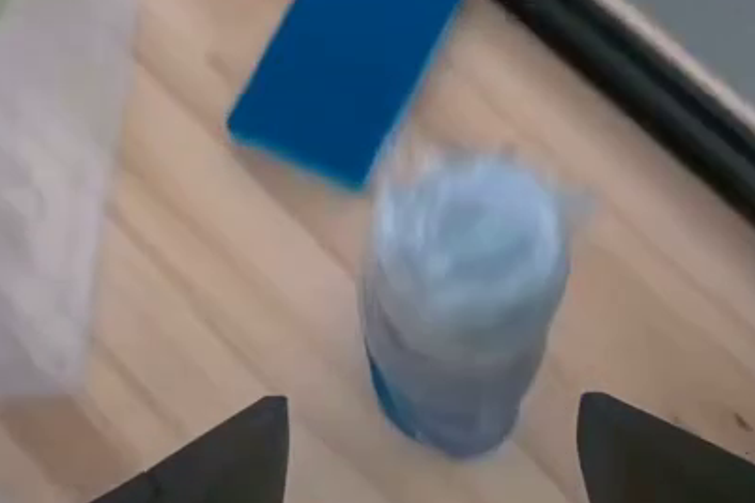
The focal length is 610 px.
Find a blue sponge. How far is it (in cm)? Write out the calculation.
Pixel: (333, 85)
Edge pixels: (283, 23), (412, 91)
Size in pixels = sqrt((412 - 283)**2 + (91 - 23)**2) = 146 px
Actual size ~ 6.4 cm
Distance = focal length * actual size / size in pixels = 610 * 6.4 / 146 = 26.7 cm
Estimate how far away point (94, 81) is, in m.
0.27
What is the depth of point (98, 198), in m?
0.26
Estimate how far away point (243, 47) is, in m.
0.27
